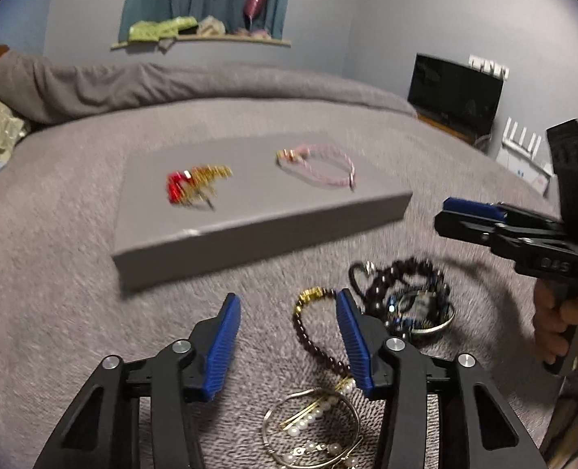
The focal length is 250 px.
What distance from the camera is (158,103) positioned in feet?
2.018

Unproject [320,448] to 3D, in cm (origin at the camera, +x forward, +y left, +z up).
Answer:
(8.8, -1.5, -10.4)

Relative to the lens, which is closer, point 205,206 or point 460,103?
point 205,206

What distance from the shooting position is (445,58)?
1272mm

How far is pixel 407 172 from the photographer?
0.376m

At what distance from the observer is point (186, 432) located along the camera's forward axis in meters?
0.041

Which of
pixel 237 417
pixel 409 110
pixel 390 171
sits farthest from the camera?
pixel 409 110

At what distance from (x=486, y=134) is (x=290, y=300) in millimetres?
1718

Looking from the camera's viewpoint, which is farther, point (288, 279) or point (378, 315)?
point (288, 279)

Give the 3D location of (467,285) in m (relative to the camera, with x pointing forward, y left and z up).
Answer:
(0.189, -0.169, -0.048)

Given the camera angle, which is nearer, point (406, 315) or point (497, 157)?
point (406, 315)

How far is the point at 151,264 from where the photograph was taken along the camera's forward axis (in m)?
0.150

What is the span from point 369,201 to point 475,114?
1.649m

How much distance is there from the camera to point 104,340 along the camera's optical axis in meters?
0.116

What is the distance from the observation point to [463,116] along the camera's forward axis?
123.5cm

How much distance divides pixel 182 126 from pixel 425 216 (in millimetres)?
482

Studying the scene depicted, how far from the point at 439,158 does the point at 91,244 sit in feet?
2.126

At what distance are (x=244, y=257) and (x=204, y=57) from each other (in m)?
2.243

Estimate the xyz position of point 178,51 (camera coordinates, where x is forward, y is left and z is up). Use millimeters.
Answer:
(1515, 914, 1523)

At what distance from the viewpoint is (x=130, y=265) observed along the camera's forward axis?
14.2 cm

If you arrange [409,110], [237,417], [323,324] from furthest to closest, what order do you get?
1. [409,110]
2. [323,324]
3. [237,417]

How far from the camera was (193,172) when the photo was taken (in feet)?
0.674

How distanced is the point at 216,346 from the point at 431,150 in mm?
646
